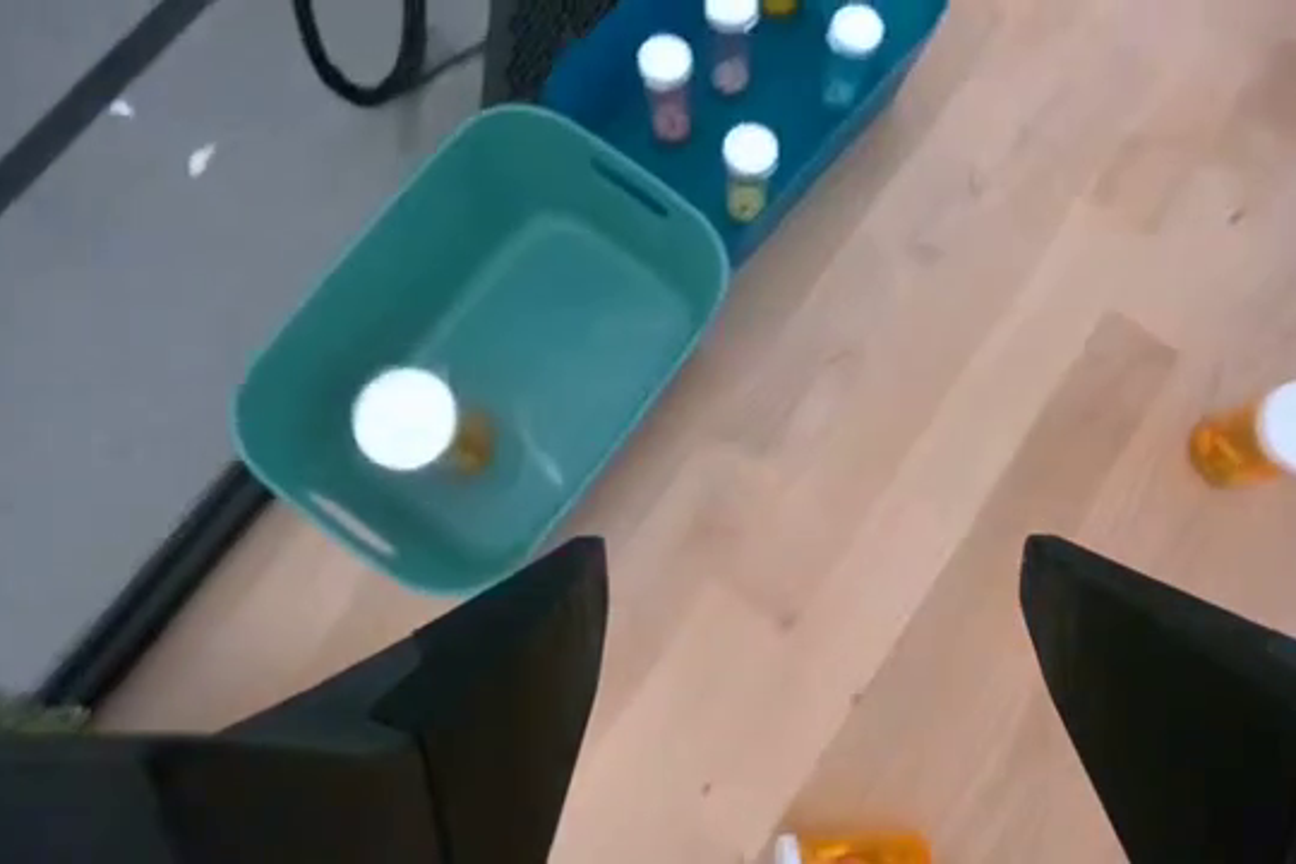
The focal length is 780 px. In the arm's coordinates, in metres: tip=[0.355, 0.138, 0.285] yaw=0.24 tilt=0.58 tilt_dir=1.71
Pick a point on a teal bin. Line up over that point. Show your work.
Teal bin: pixel (315, 397)
Going straight down, the gripper lands at: (738, 610)
Offset right in the image ≈ -0.201 m
Offset up in the image ≈ 0.097 m
Image right, in the arm's axes = (cos(yaw), sin(yaw)) = (cos(0.24), sin(0.24)) = (0.971, 0.238)
Image up, in the arm's axes = (-sin(yaw), cos(yaw)) = (-0.238, 0.971)
Move = offset right × image right + offset up × image up = -0.201 × (0.971, 0.238) + 0.097 × (-0.238, 0.971) = (-0.218, 0.046) m
Target = tip + move = (0.355, 0.138) + (-0.218, 0.046) = (0.137, 0.184) m
Length of the move = √((-0.218)² + 0.046²) = 0.223 m
Lined up already (within 0.02 m)? 0.223 ≥ 0.02, so no
